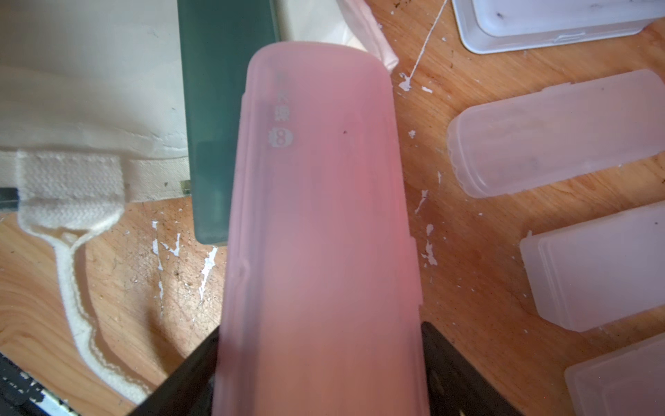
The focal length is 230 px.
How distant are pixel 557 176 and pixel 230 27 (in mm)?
283

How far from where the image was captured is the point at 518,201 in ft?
0.70

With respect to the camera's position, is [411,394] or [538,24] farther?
[538,24]

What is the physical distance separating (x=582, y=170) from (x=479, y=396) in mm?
248

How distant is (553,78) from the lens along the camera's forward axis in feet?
0.75

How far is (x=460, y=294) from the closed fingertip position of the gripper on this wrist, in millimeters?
154

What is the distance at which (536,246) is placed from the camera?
0.19 meters

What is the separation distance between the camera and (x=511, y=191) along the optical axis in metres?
0.20

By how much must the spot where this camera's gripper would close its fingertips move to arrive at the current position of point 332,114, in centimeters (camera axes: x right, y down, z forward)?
(0.3, -8.8, 1.2)

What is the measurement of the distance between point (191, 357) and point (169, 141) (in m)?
0.17

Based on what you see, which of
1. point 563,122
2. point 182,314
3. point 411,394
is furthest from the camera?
point 563,122

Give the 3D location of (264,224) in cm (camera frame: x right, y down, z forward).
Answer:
(-2.3, 0.8, 8.6)

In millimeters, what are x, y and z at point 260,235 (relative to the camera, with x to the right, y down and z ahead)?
(-24, 11, 85)

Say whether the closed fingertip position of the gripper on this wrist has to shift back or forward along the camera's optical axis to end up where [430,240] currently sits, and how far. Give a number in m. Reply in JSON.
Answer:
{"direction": "forward", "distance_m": 0.105}

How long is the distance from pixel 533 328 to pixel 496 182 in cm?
12.1

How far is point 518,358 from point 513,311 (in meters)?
0.04

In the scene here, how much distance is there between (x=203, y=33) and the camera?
0.498ft

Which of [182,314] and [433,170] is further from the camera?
[433,170]

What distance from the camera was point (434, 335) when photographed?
85 millimetres

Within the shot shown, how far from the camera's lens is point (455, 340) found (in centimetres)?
19.2

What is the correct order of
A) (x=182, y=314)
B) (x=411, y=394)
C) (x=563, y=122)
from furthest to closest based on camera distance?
(x=563, y=122) → (x=182, y=314) → (x=411, y=394)

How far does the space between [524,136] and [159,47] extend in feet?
1.04

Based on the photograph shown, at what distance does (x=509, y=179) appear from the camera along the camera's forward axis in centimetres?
19.5

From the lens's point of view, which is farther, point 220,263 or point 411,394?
point 220,263

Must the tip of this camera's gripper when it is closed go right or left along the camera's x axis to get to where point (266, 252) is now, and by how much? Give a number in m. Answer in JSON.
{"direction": "left", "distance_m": 0.022}

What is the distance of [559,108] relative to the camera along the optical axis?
0.21 m

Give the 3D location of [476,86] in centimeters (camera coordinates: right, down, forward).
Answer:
(14.3, -10.3, 22.1)
